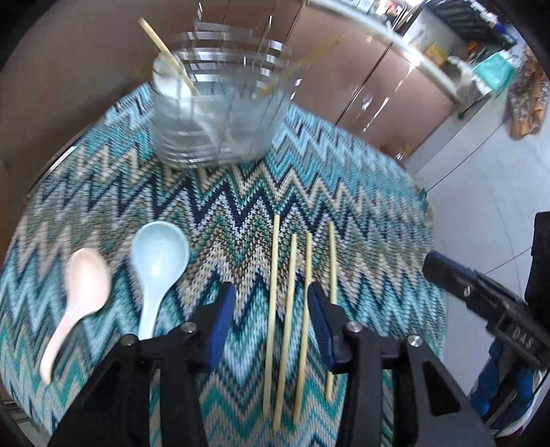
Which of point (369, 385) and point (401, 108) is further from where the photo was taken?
point (401, 108)

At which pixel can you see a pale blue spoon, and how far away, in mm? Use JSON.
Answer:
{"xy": [156, 264], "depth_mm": 151}

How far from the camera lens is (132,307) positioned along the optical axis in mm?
136

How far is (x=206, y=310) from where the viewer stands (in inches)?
3.52

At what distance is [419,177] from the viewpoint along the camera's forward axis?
87.1 cm

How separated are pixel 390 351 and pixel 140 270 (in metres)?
0.177

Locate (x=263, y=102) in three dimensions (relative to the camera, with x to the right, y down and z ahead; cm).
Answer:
(-0.8, -12.2, 17.3)

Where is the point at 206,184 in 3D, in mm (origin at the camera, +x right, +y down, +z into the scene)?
(-71, -50, 213)

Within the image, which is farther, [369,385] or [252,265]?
[252,265]

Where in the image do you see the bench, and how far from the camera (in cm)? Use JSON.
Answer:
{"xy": [241, 206], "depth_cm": 21.5}

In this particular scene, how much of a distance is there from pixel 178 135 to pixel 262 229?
12.6cm

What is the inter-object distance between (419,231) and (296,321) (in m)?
0.288

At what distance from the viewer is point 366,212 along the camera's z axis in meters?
0.279

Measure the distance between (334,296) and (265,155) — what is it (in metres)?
0.191

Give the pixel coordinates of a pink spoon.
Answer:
(81, 296)

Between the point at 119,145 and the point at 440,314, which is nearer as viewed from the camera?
the point at 119,145

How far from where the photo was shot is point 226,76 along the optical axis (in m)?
0.141

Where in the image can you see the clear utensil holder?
(220, 113)

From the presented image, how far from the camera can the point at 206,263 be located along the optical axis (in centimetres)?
17.6

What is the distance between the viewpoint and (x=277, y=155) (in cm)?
27.2

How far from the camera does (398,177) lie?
0.374 metres
